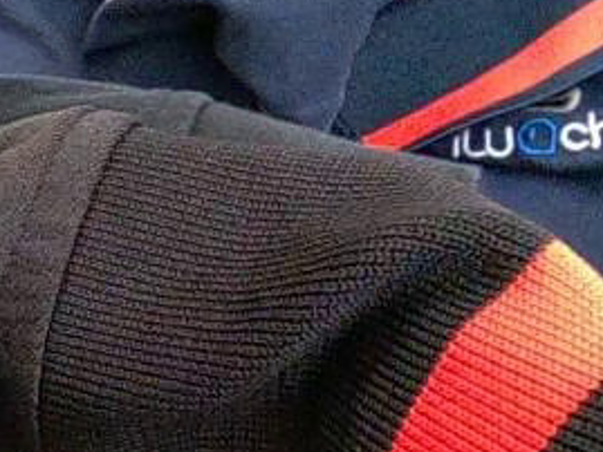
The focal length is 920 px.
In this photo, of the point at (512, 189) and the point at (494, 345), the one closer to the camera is the point at (494, 345).
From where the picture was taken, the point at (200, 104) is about 14 centimetres away.
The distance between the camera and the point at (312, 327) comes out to 8 centimetres.
